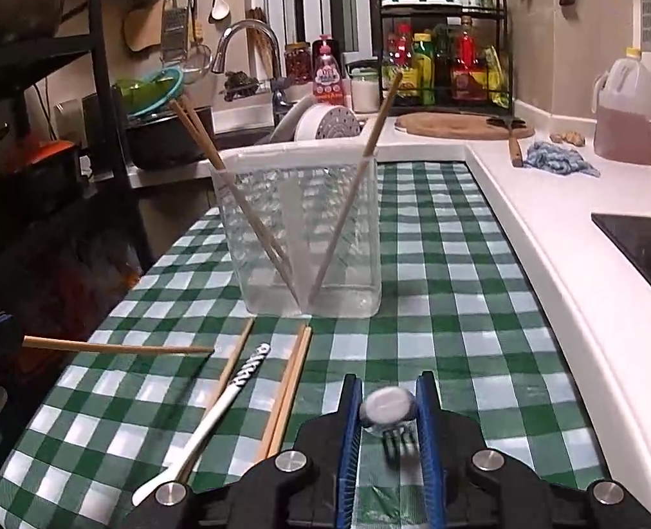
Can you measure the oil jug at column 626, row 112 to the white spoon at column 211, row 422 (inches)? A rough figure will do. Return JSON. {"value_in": 33}
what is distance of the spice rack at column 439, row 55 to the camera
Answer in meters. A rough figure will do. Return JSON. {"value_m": 1.08}
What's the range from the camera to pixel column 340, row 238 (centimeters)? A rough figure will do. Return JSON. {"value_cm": 35}
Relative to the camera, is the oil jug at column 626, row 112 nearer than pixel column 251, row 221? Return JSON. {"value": false}
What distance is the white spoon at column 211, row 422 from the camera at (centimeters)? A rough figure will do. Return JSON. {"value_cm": 27}
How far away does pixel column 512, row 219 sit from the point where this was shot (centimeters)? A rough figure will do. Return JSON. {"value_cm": 42}
